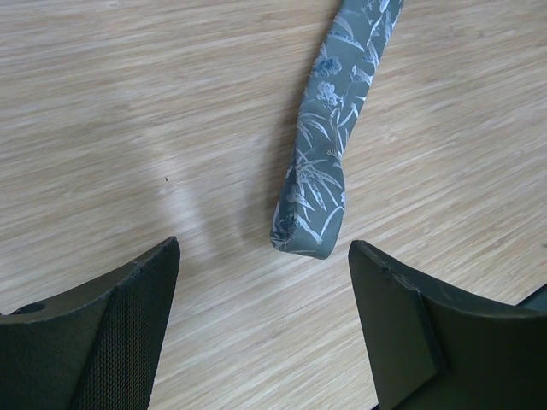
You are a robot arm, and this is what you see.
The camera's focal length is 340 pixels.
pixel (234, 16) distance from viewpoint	8.3 inches
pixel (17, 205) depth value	6.7 inches
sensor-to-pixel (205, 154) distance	8.0 inches
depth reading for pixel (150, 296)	4.4 inches
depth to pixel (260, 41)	8.5 inches
